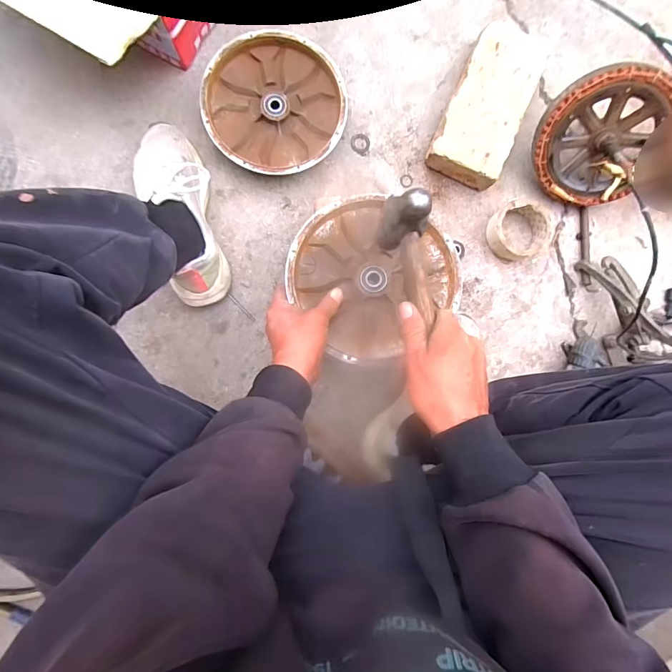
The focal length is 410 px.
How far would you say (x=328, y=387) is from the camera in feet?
2.17

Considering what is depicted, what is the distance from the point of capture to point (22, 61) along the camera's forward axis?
638 mm

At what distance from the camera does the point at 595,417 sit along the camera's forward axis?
0.36 metres

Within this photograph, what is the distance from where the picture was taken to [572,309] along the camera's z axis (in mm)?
695

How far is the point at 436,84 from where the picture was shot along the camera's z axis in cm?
68.7

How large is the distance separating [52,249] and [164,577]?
23.6cm

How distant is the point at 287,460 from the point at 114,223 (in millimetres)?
295

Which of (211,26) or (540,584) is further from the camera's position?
(211,26)

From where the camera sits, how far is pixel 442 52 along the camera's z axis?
68.9cm

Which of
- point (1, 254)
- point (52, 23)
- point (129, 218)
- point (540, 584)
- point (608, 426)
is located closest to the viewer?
point (1, 254)

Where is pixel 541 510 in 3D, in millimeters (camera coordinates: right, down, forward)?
(155, 131, 311)

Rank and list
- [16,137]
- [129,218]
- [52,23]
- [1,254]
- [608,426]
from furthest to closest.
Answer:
[16,137] > [52,23] > [129,218] > [608,426] > [1,254]

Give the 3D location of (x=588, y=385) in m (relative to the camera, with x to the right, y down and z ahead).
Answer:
(0.233, 0.046, 0.381)

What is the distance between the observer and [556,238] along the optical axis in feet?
2.29

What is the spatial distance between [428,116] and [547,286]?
34.5cm

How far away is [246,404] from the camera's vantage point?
36.7 centimetres

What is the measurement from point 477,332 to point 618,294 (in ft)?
0.76

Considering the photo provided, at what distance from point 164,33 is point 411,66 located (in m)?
0.38

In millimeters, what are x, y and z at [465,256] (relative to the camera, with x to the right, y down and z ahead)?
(213, -132, 682)

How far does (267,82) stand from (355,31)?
0.594 feet

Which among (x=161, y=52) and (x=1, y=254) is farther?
(x=161, y=52)

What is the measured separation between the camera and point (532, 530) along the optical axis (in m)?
0.31

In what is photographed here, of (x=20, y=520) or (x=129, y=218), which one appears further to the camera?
(x=129, y=218)
